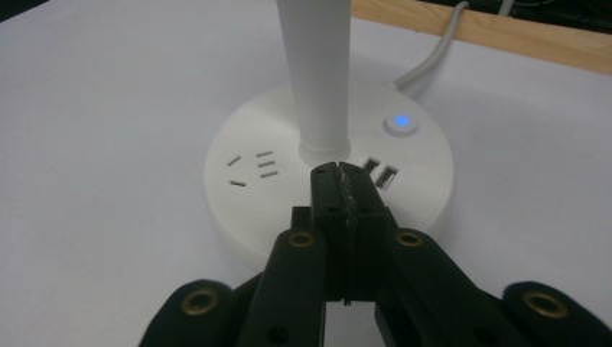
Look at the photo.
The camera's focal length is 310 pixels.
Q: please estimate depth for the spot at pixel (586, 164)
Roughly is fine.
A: ~7 in
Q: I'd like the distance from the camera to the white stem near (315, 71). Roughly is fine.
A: ~4 in
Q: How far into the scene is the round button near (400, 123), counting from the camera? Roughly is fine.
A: ~6 in
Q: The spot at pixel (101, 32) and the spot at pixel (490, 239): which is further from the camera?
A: The spot at pixel (101, 32)
